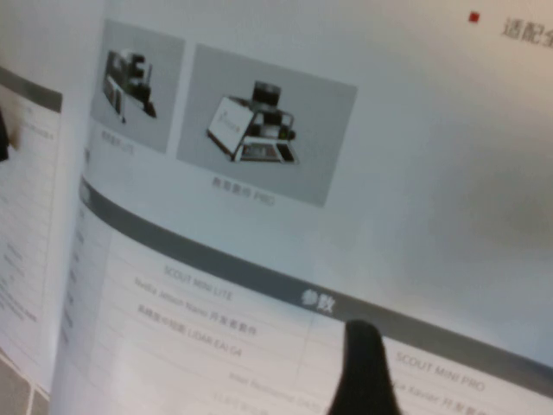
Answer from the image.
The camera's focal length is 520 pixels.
The surface at (473, 277) — depth?
A. 29 centimetres
B. 13 centimetres
B.
The surface at (403, 198) is less than 8 centimetres from camera, true?
A. Yes
B. No
B.
Checking: how far is the surface at (448, 96) from my camera right now?
A. 13 centimetres
B. 7 centimetres
A.
Where along the depth axis is the surface at (443, 156), counting from the camera?
A. 24 centimetres
B. 13 centimetres
B.
At what distance from the camera does the surface at (409, 387) appear?
A. 14 centimetres
B. 26 centimetres
C. 89 centimetres
D. 49 centimetres
A.
Please determine how far apart the surface at (443, 156) and the surface at (490, 157) are. No need to be exact.
1 centimetre.
Tell me the distance from the camera to the surface at (490, 157).
A. 13 centimetres
B. 4 centimetres
C. 5 centimetres
D. 8 centimetres
A.
What's the depth to the surface at (550, 51)?
A. 24 centimetres
B. 12 centimetres
B.
